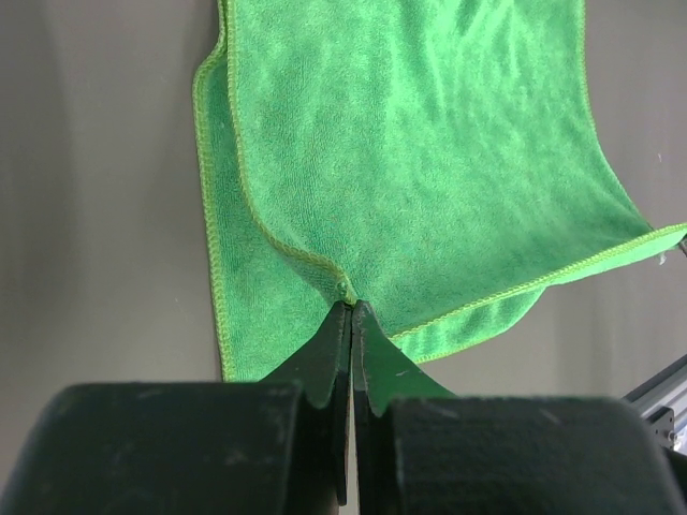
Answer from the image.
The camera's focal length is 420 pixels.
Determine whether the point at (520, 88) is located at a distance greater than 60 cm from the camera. No.
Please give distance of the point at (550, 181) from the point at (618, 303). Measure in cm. Approximately 21.4 cm.
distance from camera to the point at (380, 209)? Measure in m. Approximately 0.263 m.
